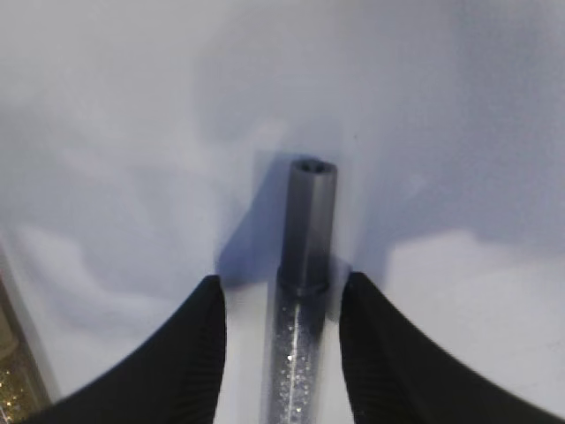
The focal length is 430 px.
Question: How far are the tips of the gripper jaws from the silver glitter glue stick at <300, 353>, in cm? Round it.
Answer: 2 cm

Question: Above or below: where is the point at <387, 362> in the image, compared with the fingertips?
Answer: below

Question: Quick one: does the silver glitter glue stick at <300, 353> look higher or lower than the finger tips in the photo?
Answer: lower

